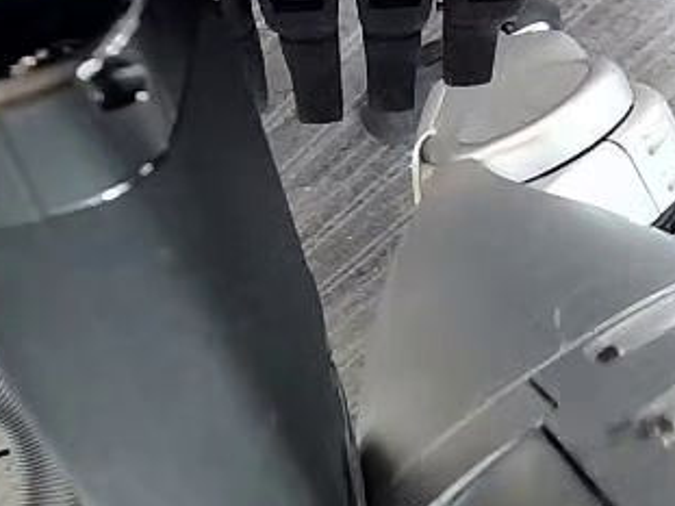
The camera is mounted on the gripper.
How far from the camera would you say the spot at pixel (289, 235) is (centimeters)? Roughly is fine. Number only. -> 8
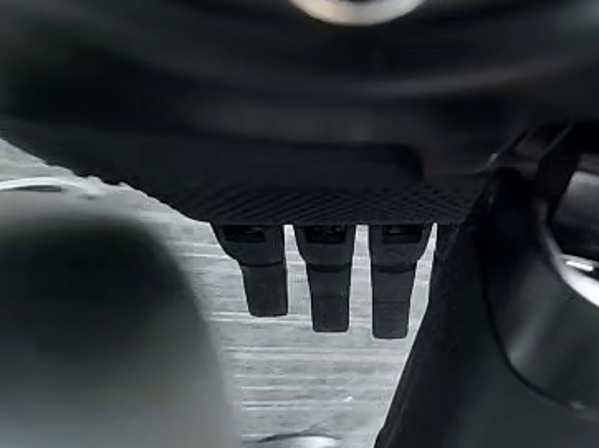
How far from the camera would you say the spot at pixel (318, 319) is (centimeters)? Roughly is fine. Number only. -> 19
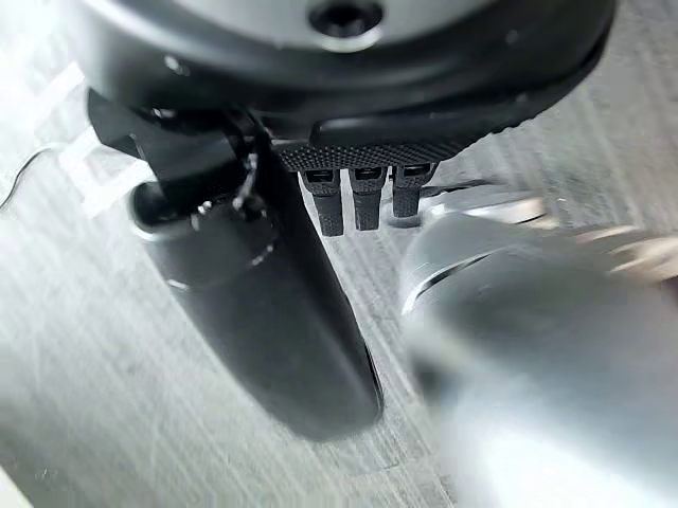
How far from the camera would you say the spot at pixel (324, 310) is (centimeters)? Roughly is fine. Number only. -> 8
